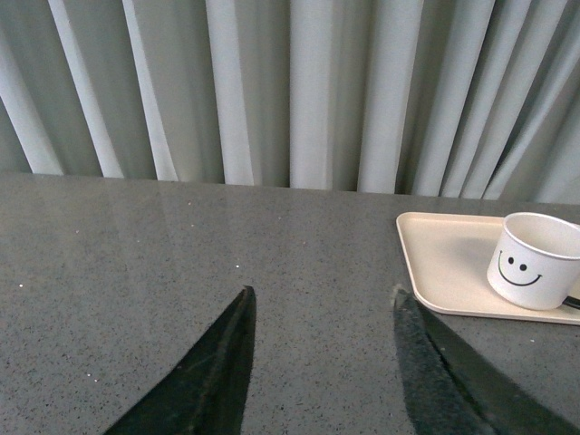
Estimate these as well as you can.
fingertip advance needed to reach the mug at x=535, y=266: 23.6 centimetres
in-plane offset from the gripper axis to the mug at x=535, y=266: 25.9 centimetres right, 16.7 centimetres down
